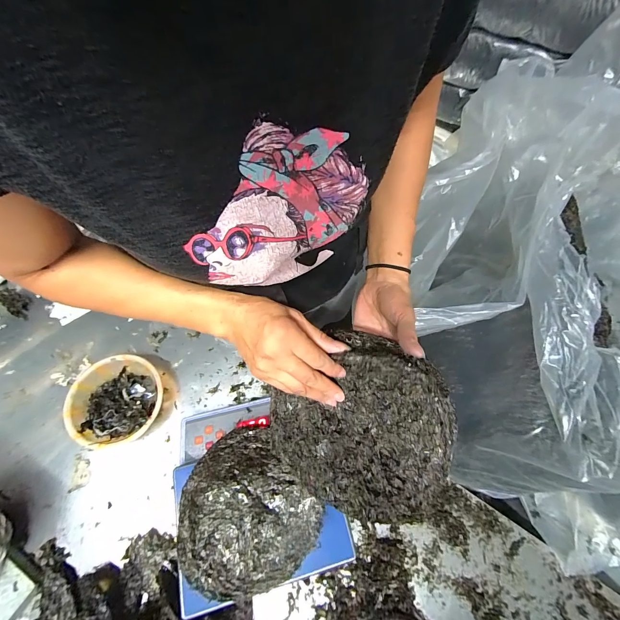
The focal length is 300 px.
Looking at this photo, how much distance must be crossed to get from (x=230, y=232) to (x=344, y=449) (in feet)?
0.86

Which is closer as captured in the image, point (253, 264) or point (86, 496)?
point (253, 264)

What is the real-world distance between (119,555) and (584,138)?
1.42m

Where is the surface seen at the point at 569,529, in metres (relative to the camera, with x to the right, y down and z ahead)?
(0.532, 0.450, 0.618)

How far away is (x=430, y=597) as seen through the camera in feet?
1.86

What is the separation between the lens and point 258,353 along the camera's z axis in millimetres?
297

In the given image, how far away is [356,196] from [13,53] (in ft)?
0.70

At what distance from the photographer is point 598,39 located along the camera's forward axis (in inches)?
40.26

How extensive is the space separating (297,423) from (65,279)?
11.70 inches

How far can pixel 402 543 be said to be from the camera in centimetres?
59.6

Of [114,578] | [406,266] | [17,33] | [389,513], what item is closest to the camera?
[17,33]

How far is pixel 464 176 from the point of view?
23.11 inches

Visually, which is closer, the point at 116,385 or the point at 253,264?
the point at 253,264

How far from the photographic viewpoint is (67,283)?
12.52 inches

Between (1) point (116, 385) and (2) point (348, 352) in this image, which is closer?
(2) point (348, 352)

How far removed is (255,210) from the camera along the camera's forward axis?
0.22m

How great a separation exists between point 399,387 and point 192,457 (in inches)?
17.85

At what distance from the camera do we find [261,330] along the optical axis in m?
0.30

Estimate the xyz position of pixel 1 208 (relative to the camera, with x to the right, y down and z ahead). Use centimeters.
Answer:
(-21.4, -7.1, 21.0)

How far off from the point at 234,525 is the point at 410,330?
0.37 m

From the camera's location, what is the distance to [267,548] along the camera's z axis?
423 mm

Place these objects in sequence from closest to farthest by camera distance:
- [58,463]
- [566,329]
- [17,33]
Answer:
[17,33]
[566,329]
[58,463]

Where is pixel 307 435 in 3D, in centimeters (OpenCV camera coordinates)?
(-0.3, 15.0, 35.9)
